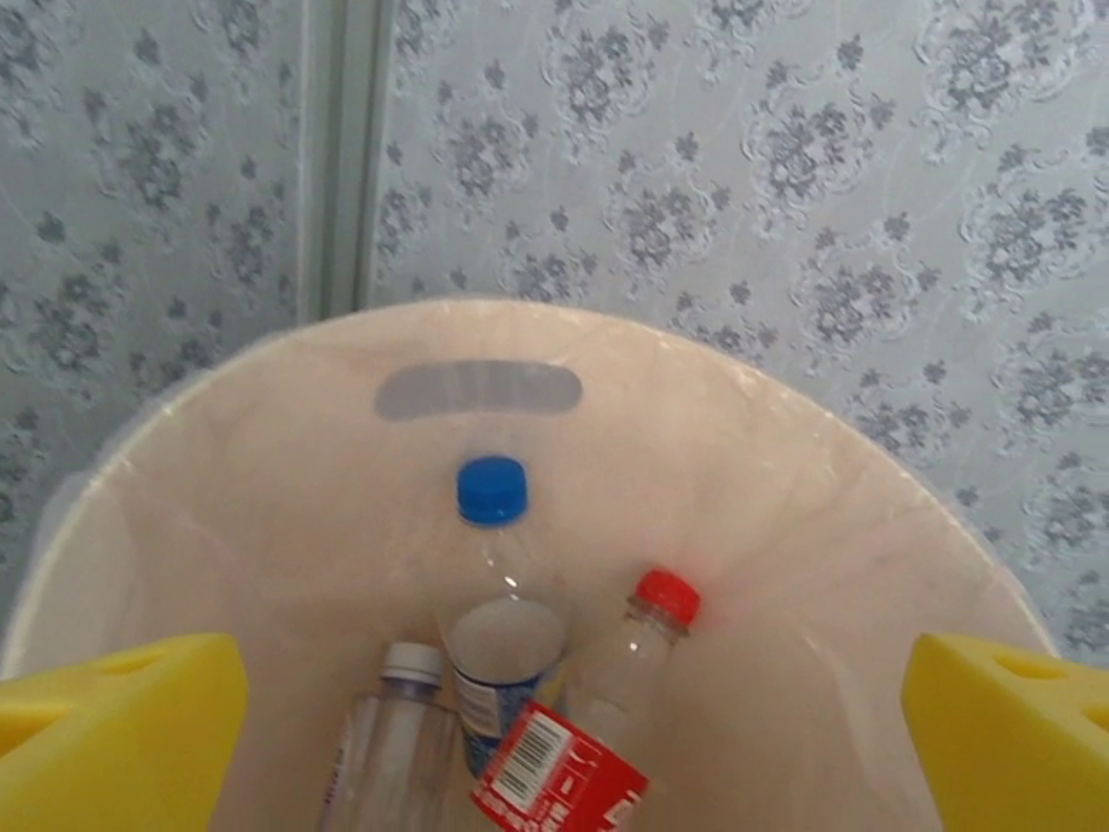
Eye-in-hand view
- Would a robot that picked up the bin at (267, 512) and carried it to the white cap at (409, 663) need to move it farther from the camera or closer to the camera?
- farther
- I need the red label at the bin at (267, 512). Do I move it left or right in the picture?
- left
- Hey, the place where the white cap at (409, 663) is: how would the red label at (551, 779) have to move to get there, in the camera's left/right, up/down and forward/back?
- 7.4 cm to the left, 1.2 cm up, 8.9 cm forward
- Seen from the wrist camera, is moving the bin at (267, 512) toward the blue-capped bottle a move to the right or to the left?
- right
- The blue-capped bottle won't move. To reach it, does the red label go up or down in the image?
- up
